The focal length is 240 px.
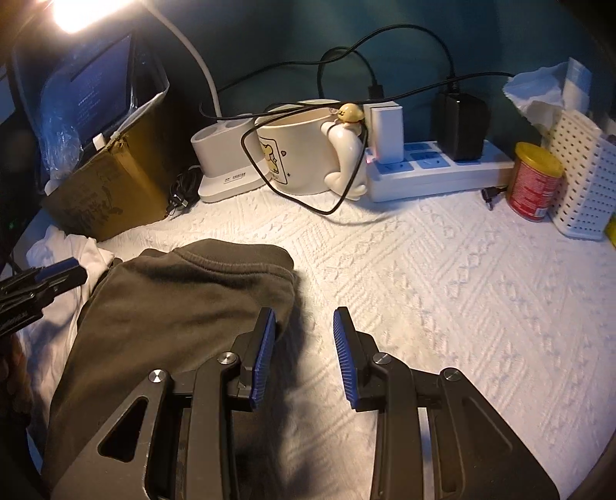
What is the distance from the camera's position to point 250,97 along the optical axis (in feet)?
0.789

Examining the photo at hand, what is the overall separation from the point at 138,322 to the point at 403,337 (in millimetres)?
197

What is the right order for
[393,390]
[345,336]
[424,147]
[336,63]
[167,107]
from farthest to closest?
[167,107], [424,147], [336,63], [345,336], [393,390]

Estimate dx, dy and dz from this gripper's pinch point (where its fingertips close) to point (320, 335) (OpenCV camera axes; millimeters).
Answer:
(10, 13, 20)

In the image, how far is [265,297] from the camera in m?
0.153

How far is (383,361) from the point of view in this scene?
0.257ft

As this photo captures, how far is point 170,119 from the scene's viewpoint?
10.03 inches

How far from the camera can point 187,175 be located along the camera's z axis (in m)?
0.286

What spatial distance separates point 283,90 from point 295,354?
273 millimetres

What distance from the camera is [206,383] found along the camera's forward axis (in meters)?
0.067

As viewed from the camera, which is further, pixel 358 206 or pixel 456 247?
pixel 358 206

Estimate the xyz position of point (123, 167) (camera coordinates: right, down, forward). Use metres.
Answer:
(-0.207, -0.106, 0.203)

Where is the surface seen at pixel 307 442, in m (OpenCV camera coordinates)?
(0.002, 0.104, 0.108)

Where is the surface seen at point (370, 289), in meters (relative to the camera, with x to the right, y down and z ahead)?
(0.047, 0.021, 0.162)

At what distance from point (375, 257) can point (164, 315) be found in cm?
16.8

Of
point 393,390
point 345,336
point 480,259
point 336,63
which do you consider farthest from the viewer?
point 336,63

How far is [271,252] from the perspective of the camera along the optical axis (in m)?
0.170

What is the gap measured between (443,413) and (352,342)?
0.153 ft

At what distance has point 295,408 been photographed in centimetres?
12.3

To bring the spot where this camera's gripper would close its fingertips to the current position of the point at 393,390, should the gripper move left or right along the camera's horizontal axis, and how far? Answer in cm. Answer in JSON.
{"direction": "right", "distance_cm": 2.7}

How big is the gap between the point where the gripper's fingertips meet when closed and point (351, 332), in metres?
0.037

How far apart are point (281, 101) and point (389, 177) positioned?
0.161 metres

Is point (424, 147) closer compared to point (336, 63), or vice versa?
point (336, 63)

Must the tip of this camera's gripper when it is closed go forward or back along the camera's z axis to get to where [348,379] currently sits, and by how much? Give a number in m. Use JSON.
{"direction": "back", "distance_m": 0.049}

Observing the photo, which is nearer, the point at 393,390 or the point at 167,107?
the point at 393,390

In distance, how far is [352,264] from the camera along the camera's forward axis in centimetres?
17.9

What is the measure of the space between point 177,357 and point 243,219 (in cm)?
15.2
